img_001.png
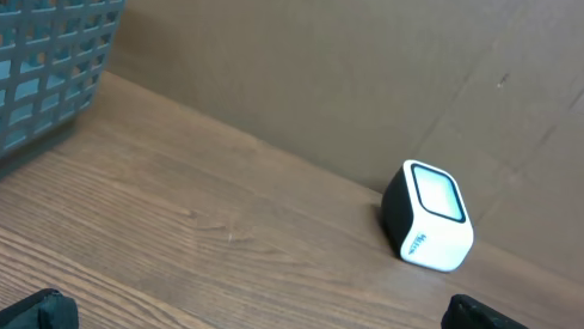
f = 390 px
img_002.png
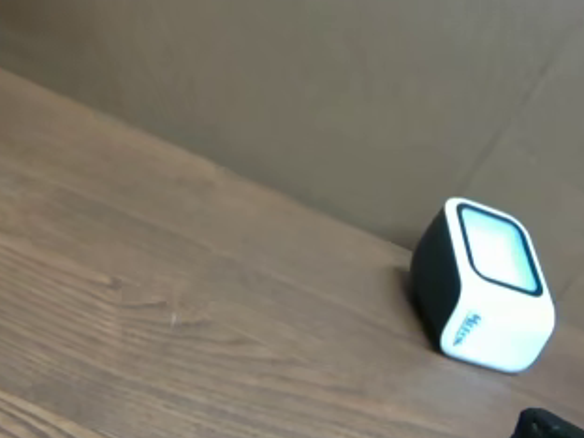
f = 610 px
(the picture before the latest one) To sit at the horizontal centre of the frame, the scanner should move left.
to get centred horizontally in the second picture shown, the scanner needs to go left.
